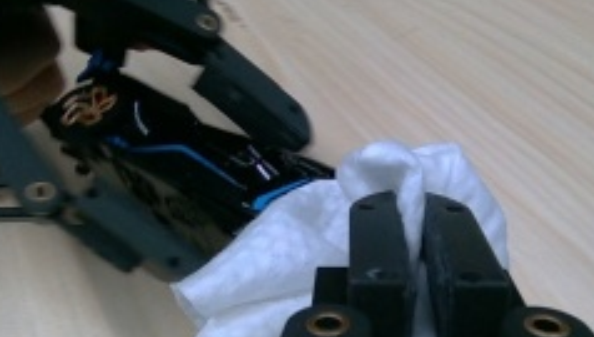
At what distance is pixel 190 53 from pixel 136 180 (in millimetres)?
42

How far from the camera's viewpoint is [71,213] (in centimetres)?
14.3

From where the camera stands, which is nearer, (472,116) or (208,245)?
(208,245)

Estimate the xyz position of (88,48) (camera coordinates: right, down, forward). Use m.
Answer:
(-0.066, -0.038, 0.183)

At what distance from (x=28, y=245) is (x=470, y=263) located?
0.193 m

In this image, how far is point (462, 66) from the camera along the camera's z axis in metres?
0.260

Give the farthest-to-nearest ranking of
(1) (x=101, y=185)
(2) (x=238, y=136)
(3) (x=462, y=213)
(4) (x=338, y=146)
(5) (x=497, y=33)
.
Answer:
(5) (x=497, y=33), (4) (x=338, y=146), (2) (x=238, y=136), (1) (x=101, y=185), (3) (x=462, y=213)

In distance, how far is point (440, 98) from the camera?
9.70 inches

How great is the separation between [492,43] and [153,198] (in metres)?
0.188

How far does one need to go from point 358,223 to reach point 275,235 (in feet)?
0.058

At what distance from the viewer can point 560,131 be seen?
0.735 ft

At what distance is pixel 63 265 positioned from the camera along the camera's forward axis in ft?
0.688

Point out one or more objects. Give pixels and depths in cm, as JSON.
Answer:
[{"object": "crumpled white wipe", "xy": [285, 245], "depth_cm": 9.7}]

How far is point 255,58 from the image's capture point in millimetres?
282

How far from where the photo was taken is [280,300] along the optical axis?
95mm

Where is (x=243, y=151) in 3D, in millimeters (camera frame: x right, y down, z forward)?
(-16, -5, 170)

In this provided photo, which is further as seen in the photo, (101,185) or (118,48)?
(118,48)

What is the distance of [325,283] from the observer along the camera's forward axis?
0.273 ft
